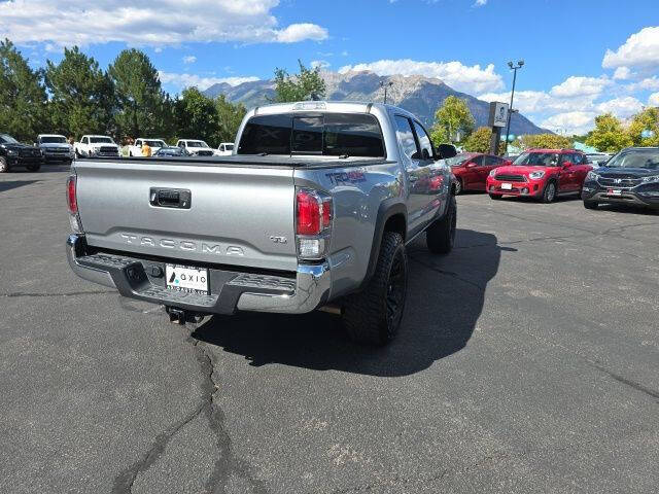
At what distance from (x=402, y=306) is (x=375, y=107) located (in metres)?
1.87

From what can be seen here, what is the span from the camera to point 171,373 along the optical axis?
3307 millimetres

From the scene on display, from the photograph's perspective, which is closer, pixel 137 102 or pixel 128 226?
pixel 128 226

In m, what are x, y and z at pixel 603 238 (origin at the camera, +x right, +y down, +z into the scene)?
(5.17, -0.16, 8.88)

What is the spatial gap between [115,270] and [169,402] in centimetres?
95

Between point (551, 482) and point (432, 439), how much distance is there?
1.97ft

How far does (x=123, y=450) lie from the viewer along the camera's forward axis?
2.47 meters

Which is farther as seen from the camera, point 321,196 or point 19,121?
point 19,121

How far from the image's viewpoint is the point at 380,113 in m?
4.40

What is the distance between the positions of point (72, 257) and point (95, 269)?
30cm

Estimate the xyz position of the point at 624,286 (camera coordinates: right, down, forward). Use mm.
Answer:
(3567, 479, 5699)

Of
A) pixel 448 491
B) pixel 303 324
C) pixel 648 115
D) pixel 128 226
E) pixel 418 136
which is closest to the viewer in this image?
pixel 448 491

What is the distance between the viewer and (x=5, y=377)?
10.5ft

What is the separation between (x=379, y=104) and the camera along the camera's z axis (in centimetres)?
451

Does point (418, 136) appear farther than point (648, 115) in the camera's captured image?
No

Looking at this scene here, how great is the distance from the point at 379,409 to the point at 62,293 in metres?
3.75

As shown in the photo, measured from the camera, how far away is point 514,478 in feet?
7.60

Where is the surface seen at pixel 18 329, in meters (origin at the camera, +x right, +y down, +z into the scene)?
(-2.63, 0.70, 3.98)

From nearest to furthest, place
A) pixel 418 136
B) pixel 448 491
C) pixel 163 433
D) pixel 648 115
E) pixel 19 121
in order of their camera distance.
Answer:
pixel 448 491, pixel 163 433, pixel 418 136, pixel 19 121, pixel 648 115

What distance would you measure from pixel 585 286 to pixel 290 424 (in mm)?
4433

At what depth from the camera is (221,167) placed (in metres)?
2.82

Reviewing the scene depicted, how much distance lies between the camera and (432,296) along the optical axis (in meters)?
5.05

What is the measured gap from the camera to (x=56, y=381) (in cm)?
316
